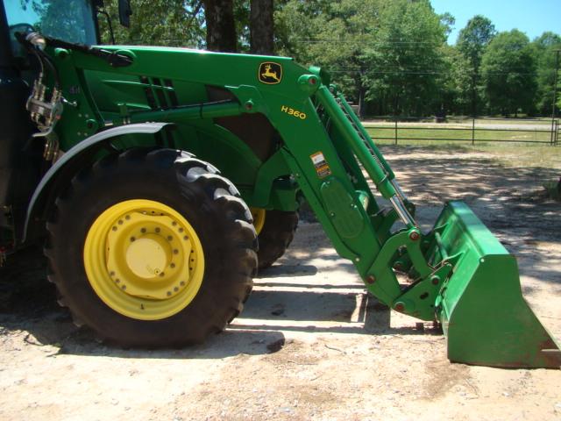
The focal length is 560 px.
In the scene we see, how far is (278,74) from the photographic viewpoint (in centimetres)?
365

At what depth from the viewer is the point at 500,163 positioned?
545 inches

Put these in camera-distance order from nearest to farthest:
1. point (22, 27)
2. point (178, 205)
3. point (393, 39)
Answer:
point (178, 205) → point (22, 27) → point (393, 39)

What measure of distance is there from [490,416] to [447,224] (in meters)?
2.01

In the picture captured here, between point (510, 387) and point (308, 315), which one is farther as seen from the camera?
point (308, 315)

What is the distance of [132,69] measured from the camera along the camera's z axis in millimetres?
3805

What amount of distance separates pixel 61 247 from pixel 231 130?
4.64 feet

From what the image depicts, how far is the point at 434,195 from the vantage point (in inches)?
361

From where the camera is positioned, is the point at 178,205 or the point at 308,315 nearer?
the point at 178,205

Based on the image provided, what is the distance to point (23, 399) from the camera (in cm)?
299

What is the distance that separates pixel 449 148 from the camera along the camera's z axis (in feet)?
62.3

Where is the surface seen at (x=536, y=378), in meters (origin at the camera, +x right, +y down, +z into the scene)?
(1.40, 0.92, 3.05)

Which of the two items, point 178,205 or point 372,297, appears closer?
point 178,205

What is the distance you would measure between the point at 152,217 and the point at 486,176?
9.37 meters

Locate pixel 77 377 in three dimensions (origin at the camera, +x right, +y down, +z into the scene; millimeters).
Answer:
(-1167, 961, 3201)

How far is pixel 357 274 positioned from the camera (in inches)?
202

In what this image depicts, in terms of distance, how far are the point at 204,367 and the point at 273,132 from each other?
1717 millimetres

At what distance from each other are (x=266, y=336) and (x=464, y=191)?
6757 mm

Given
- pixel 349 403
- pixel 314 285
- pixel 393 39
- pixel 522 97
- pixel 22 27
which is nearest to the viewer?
pixel 349 403

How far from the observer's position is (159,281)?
3590 millimetres

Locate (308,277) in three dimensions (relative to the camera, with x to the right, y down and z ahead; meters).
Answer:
(0.25, 0.61, 5.10)

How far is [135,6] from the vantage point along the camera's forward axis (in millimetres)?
14250

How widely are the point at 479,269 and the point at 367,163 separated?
3.20 feet
